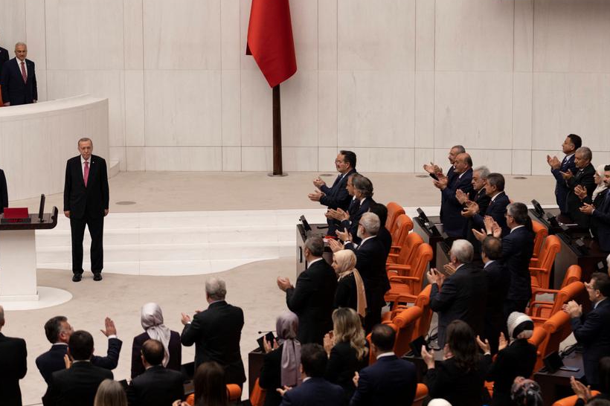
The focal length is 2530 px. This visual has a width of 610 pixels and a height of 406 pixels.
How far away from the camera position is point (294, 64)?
37709 mm

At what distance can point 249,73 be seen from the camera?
38711 millimetres

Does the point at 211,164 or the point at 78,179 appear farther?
the point at 211,164

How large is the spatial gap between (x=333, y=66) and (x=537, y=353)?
70.3 ft

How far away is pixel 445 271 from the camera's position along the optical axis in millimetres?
20953

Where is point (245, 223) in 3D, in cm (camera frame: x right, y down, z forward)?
(-74, 26, 3180)

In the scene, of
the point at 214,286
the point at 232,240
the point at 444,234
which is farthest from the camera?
the point at 232,240

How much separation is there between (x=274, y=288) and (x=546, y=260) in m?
5.29

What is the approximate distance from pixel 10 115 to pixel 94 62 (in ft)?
17.6

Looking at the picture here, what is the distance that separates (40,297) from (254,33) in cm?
1128

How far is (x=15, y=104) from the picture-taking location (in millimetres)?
36632

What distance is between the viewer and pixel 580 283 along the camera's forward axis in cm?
2051

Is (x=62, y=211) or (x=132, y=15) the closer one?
(x=62, y=211)

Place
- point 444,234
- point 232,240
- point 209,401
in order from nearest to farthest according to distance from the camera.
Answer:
point 209,401 < point 444,234 < point 232,240

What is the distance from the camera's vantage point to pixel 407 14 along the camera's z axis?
1498 inches

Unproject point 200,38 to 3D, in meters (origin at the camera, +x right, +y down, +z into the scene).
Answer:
(-1.59, -2.51, 38.52)

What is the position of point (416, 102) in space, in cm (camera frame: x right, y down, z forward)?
(171, -153, 3852)

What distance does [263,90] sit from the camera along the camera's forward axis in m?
38.8

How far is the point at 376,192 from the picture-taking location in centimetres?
3531

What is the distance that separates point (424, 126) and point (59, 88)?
561 centimetres

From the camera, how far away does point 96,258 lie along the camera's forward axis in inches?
1107

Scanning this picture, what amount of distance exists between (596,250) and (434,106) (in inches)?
584
